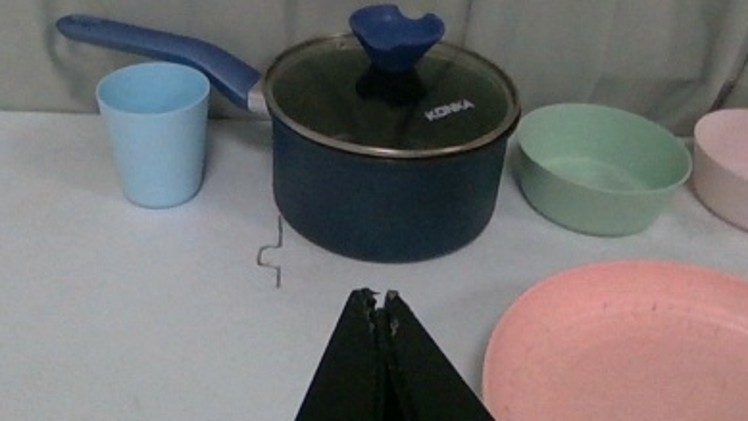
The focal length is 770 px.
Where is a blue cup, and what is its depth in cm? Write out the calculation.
Position in the image: (150, 179)
Endpoints: (152, 62), (152, 206)
Apparent size = 206 - 62 = 144 px
Real size: about 10.4 cm
Distance = focal length * real size / apparent size = 770 * 10.4 / 144 = 55.6 cm
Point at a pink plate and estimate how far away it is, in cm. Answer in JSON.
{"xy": [710, 420], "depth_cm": 39.3}
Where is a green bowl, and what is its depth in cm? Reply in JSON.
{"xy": [600, 170], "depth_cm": 59.7}
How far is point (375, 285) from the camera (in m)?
0.490
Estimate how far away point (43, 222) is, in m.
0.538
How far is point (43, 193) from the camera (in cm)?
56.5
